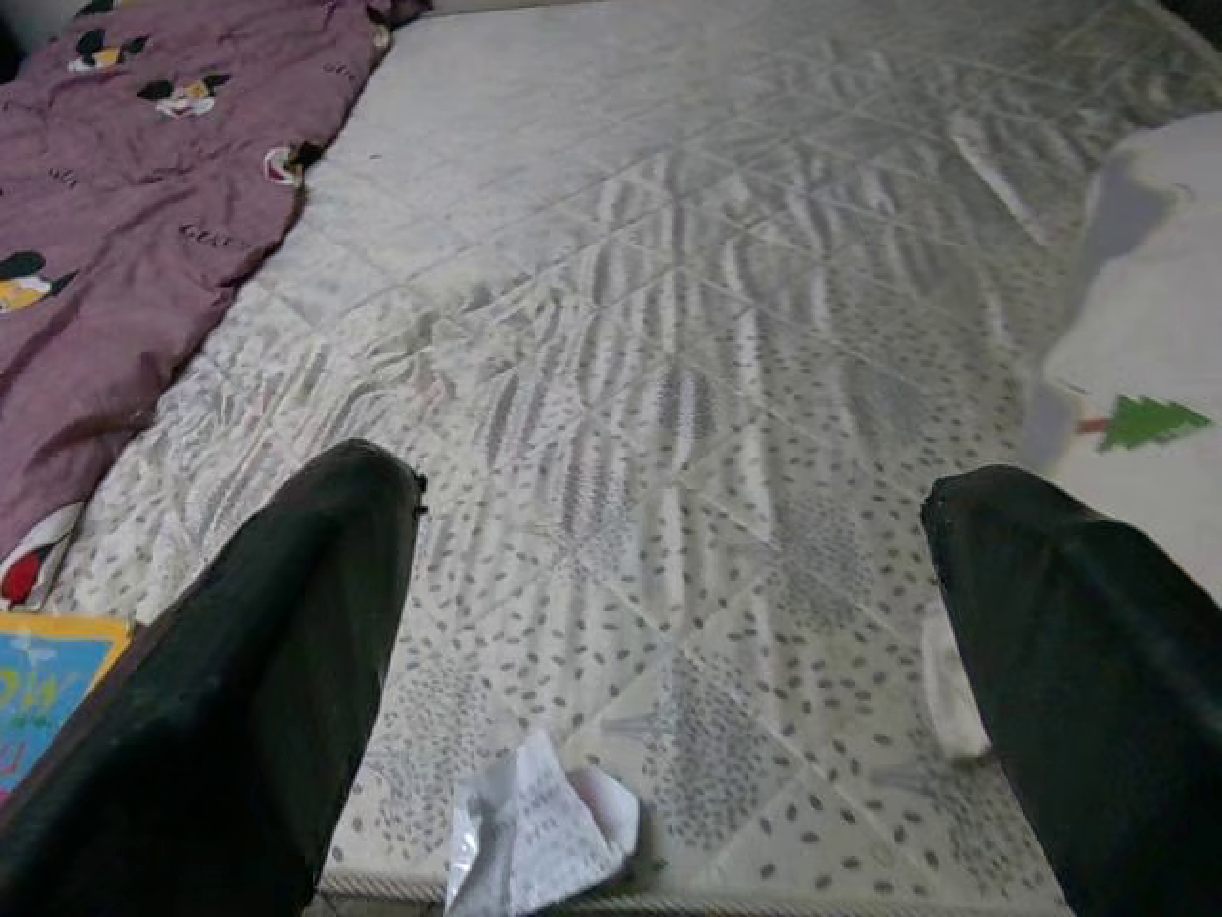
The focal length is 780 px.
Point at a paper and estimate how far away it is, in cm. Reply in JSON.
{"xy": [545, 833], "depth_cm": 38.5}
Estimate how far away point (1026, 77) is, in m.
0.911
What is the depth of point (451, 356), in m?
0.685
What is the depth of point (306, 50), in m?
1.167
